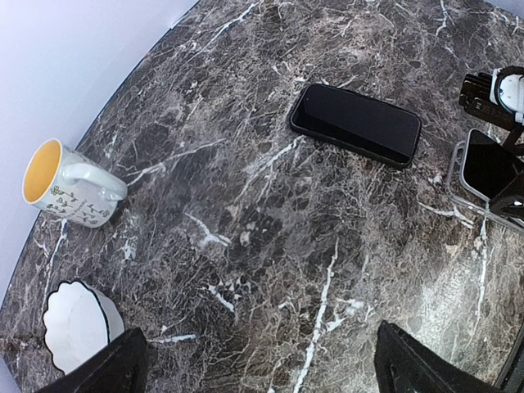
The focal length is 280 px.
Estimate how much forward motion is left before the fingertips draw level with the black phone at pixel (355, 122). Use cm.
Around 24.8 cm.
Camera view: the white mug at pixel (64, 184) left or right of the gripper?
Left.
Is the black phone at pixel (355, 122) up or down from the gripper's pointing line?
Up.
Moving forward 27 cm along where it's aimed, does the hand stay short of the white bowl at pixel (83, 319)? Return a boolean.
False
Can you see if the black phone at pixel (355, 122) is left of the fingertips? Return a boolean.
False
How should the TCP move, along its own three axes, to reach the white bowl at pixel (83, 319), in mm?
239 mm left, 192 mm down, 153 mm forward.
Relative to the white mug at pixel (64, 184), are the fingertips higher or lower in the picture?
Lower.
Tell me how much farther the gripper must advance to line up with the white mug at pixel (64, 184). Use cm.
Around 18.7 cm.
